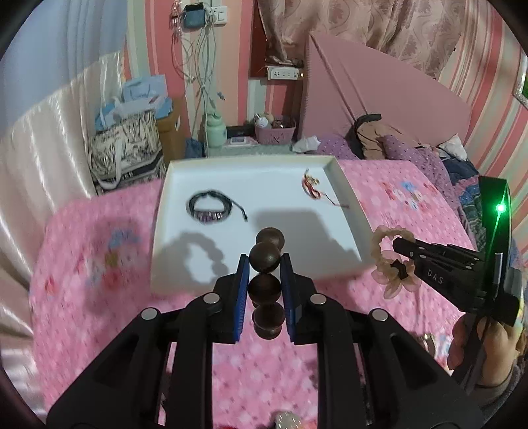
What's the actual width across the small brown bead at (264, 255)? 1.7 centimetres.
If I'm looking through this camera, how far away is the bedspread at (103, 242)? 26.3 centimetres.
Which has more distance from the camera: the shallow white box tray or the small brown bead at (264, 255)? The shallow white box tray.
